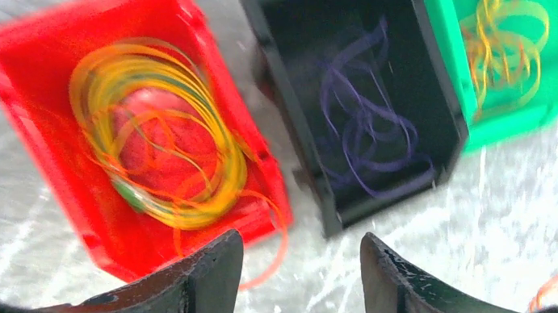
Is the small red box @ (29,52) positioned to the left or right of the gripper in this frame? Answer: Left!
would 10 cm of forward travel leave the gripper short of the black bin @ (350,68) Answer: Yes.
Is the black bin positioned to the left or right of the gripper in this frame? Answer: For the black bin, it's right.
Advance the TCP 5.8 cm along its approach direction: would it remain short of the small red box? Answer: Yes.
